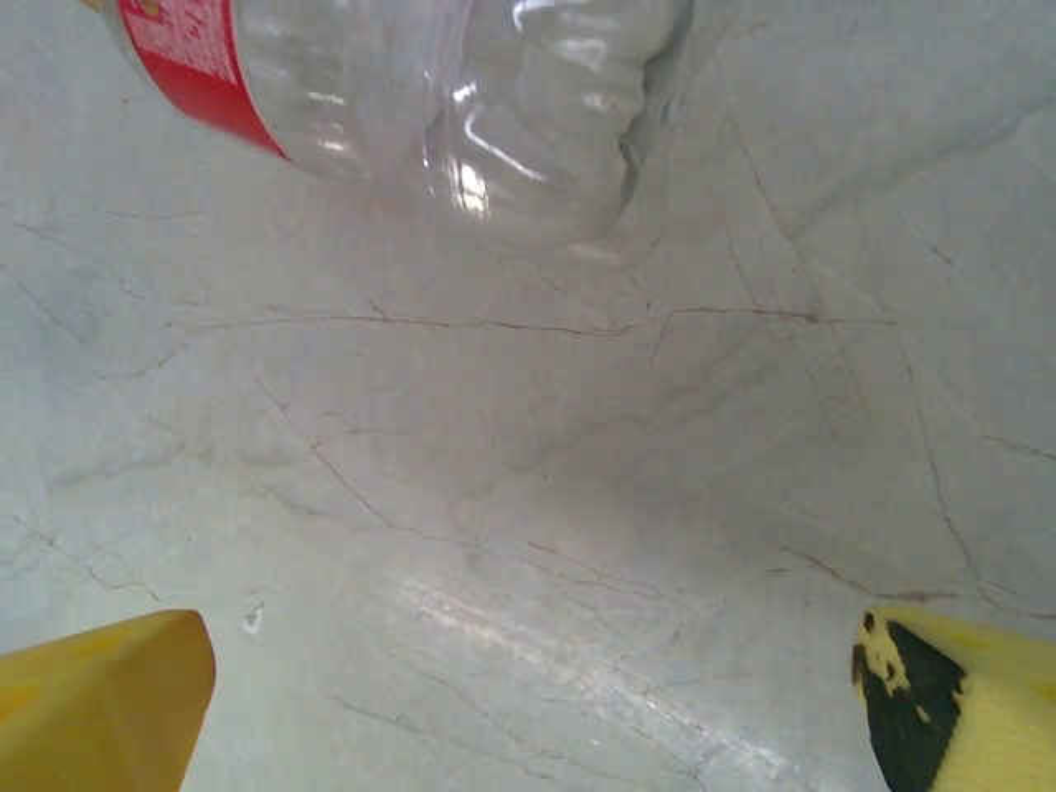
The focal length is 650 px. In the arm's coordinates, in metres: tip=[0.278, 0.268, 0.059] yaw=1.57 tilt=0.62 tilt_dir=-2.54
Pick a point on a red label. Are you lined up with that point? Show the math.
Red label: pixel (182, 37)
Spot straight below the gripper: (615, 570)
Gap right in the image ≈ -0.057 m
Gap up in the image ≈ 0.097 m
Image right, in the arm's axes = (cos(yaw), sin(yaw)) = (cos(1.57), sin(1.57)) = (0.001, 1.000)
Image up, in the arm's axes = (-sin(yaw), cos(yaw)) = (-1.000, 0.001)
Move = gap right × image right + gap up × image up = -0.057 × (0.001, 1.000) + 0.097 × (-1.000, 0.001) = (-0.097, -0.057) m
Target = tip + move = (0.278, 0.268) + (-0.097, -0.057) = (0.181, 0.211) m
Distance to move = √((-0.097)² + (-0.057)²) = 0.113 m
Lined up (within 0.02 m)? 0.113 ≥ 0.02, so no
